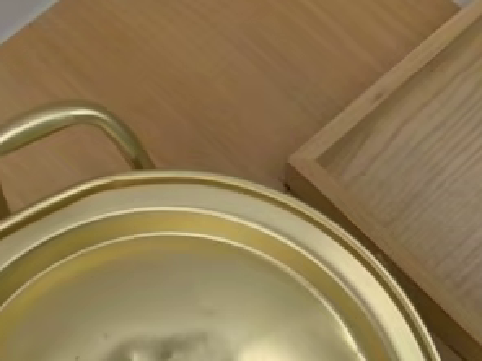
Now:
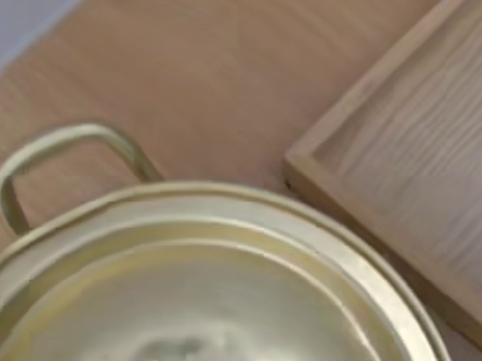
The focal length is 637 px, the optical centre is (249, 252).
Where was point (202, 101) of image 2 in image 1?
[204, 96]
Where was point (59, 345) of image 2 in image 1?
[30, 340]
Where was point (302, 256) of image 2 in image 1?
[301, 261]
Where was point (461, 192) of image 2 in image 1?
[470, 209]
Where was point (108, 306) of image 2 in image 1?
[87, 301]
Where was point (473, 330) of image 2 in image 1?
[474, 356]
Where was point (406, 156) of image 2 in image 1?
[414, 168]
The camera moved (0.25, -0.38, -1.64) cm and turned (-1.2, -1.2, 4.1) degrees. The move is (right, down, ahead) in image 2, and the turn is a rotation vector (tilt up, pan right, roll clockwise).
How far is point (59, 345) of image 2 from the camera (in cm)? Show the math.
Match in image 1: (30, 340)
Lens distortion: small
With the camera's turn undone = (30, 340) rotated by (1.2, 1.2, -4.1) degrees = (52, 341)
Disparity in x = 52 - 59 = -7 px, too small to triangulate
Estimated depth ≈ 20.2 cm
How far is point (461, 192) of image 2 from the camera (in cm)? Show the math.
Match in image 1: (470, 209)
Lens distortion: small
With the camera's turn undone = (470, 209) rotated by (1.2, 1.2, -4.1) degrees = (481, 179)
Disparity in x = 481 - 461 = 20 px
Pixels from centre = 481 - 249 = 232 px
Depth = (focal length * move right - pixels from centre * move ahead) / disparity = (637 * 0.25 - 232 * (-1.64)) / 20 = (159.25 - (-380.48)) / 20 = 539.73 / 20 = 27.0 cm
